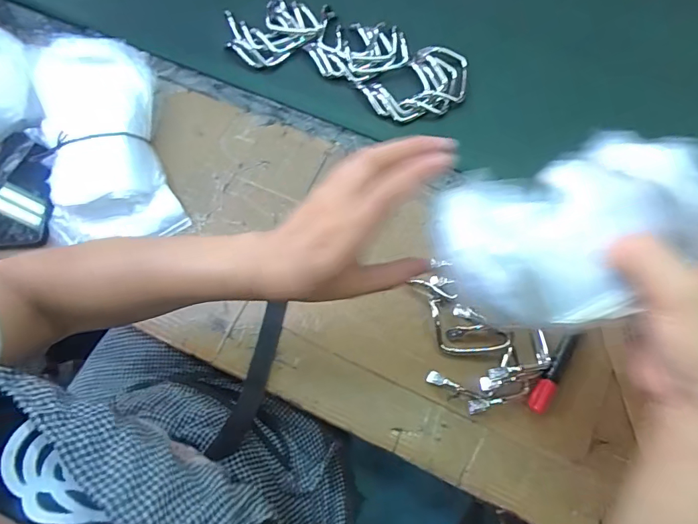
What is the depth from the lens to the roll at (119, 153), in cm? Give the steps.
Opposite edges: (99, 38), (121, 237)
Real span across the view ≈ 25.7 cm
Span in pixels = sqrt((121 - 99)^2 + (237 - 38)^2) = 200 px
Focal length ≈ 450 px
Distance from the camera = focal length * real span / span in pixels = 450 * 25.7 / 200 = 57.8 cm
